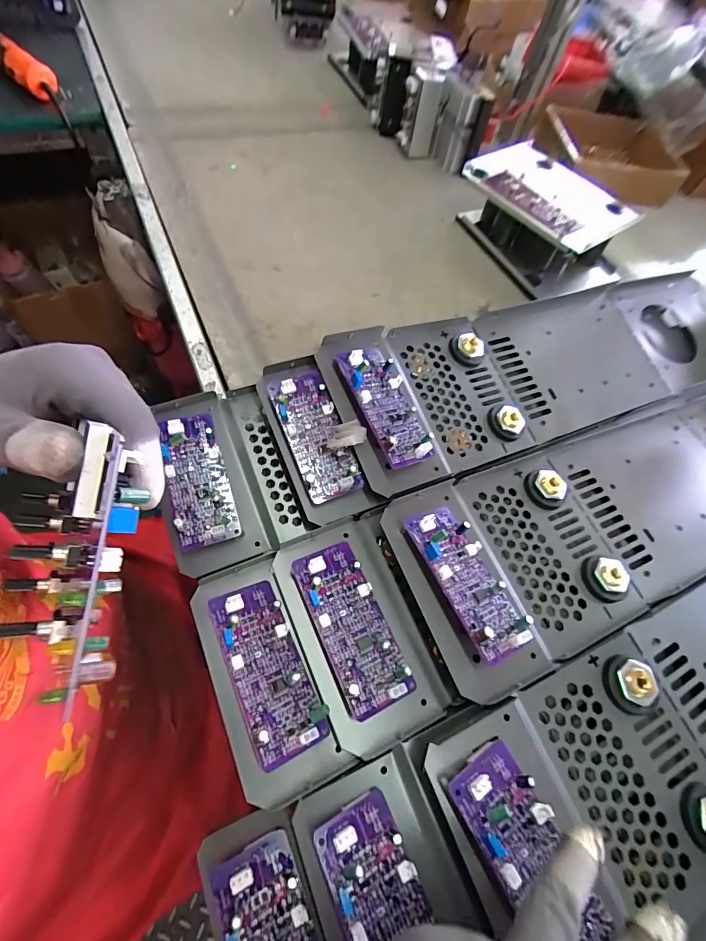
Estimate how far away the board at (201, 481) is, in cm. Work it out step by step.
Endpoints: (179, 417), (212, 546)
Real size ≈ 10.9 cm
Size in the image = √((212 − 179)² + (546 − 417)²) = 133 px
Focal length ≈ 410 px
Depth = focal length × real size ÷ size in the image = 410 × 10.9 ÷ 133 = 33.6 cm
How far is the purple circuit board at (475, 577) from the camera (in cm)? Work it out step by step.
Endpoints: (430, 512), (511, 653)
Real size ≈ 11.8 cm
Size in the image = √((511 − 430)² + (653 − 512)²) = 163 px
Depth = focal length × real size ÷ size in the image = 410 × 11.8 ÷ 163 = 29.7 cm
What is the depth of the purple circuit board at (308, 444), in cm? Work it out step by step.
Endpoints: (289, 375), (339, 498)
Real size ≈ 11.2 cm
Size in the image = √((339 − 289)² + (498 − 375)²) = 133 px
Depth = focal length × real size ÷ size in the image = 410 × 11.2 ÷ 133 = 34.5 cm
